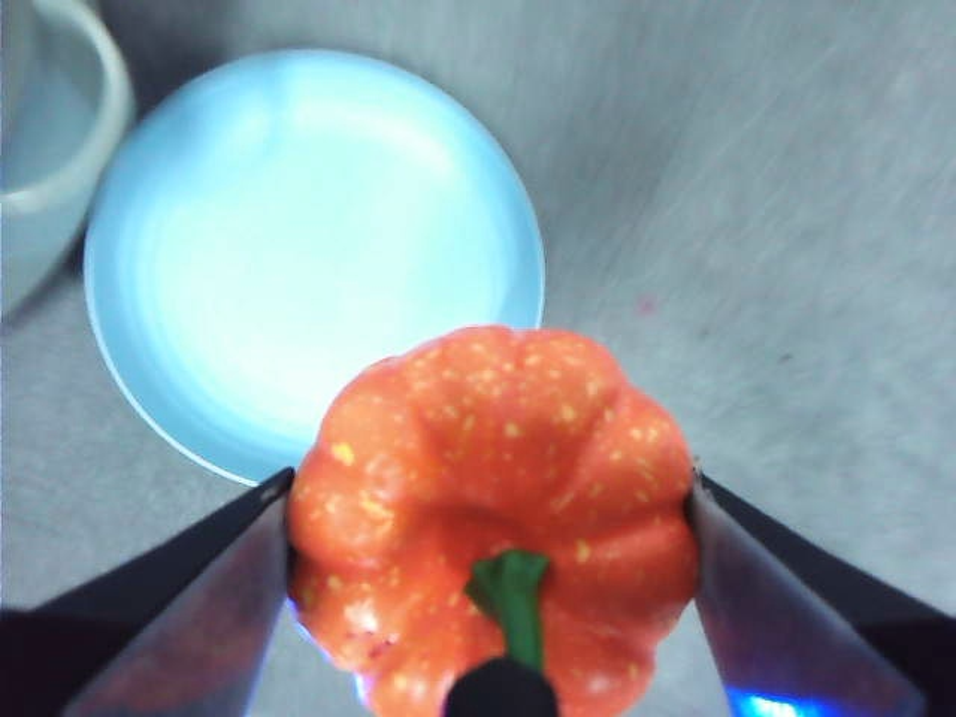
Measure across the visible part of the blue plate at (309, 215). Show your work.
Actual span ~ 19.8 cm
Opposite edges: (103, 355), (488, 131)
Span in pixels = sqrt((488 - 103)**2 + (355 - 131)**2) = 445 px
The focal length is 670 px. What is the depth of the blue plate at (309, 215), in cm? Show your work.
Distance = focal length * actual span / span in pixels = 670 * 19.8 / 445 = 29.8 cm
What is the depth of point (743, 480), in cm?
38.1
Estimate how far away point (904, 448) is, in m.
0.407
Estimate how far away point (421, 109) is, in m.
0.320
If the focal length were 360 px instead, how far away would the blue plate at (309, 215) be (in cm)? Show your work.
Distance = focal length * actual span / span in pixels = 360 * 19.8 / 445 = 16.0 cm
